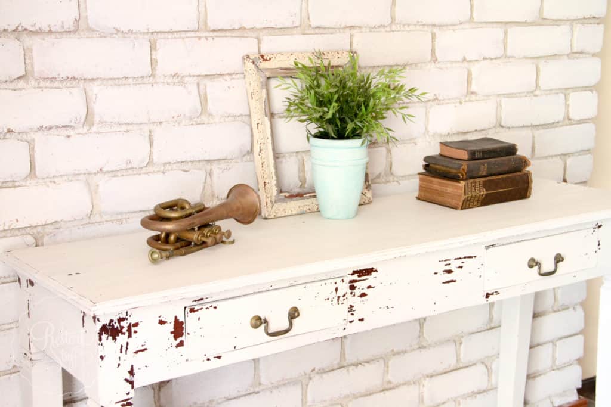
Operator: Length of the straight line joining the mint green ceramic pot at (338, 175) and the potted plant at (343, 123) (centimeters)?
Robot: about 9 centimetres
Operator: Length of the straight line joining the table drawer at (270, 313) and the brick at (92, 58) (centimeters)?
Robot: about 53 centimetres
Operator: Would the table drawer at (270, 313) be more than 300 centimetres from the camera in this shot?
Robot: no
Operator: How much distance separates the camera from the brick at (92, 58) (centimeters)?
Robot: about 190 centimetres
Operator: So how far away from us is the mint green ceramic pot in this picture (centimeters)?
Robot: about 198 centimetres
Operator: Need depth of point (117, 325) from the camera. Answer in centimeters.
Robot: about 163 centimetres
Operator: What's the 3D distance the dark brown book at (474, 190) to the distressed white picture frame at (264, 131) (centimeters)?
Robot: about 39 centimetres
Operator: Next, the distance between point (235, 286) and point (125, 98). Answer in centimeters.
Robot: about 44 centimetres
